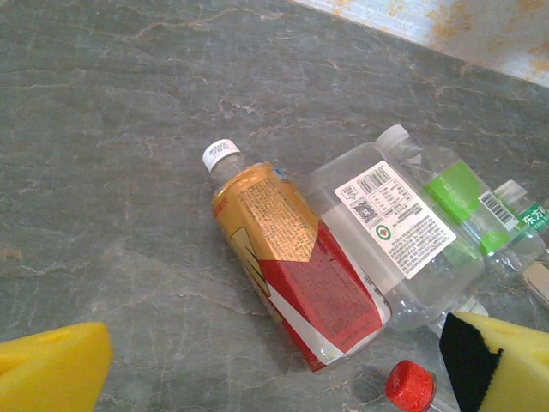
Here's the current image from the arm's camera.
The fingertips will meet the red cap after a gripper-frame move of 86 mm to the right, 121 mm down and 73 mm forward.
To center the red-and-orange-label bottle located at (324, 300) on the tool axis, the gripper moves 31 mm to the right and 70 mm down.
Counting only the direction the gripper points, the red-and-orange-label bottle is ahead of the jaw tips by 92 mm.
